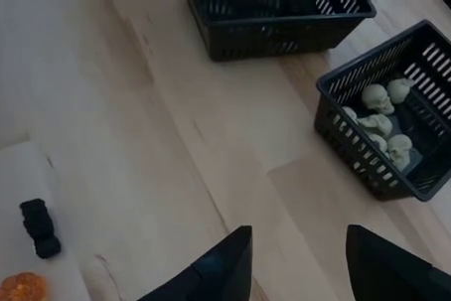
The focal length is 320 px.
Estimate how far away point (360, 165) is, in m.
0.251
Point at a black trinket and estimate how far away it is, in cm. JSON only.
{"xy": [40, 228], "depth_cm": 18.9}
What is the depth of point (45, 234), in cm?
19.1
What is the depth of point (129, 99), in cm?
24.5
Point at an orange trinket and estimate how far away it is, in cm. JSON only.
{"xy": [20, 288], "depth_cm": 17.8}
